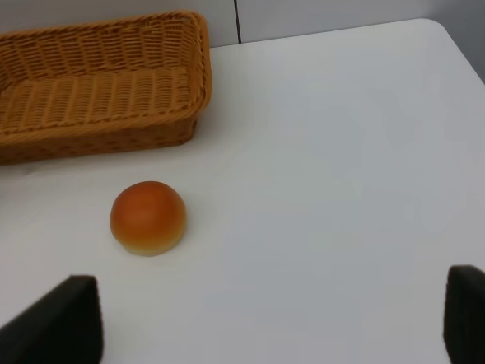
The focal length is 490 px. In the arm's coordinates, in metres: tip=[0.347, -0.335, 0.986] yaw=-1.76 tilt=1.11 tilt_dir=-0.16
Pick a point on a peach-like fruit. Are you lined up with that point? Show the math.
Peach-like fruit: pixel (148, 217)
Where the gripper would land if lowered straight down: below the picture
Offset right in the picture ~ -0.106 m
Offset up in the picture ~ 0.191 m
Picture right, in the arm's axes = (cos(yaw), sin(yaw)) = (cos(-1.76), sin(-1.76)) = (-0.188, -0.982)
Picture up, in the arm's axes = (-sin(yaw), cos(yaw)) = (0.982, -0.188)
Move = offset right * picture right + offset up * picture up = -0.106 * (-0.188, -0.982) + 0.191 * (0.982, -0.188) = (0.207, 0.068) m
New position = tip + move = (0.347, -0.335) + (0.207, 0.068) = (0.554, -0.267) m
Distance to move = sqrt(0.207**2 + 0.068**2) = 0.218 m
Lined up (within 0.02 m)? 0.218 >= 0.02, so no
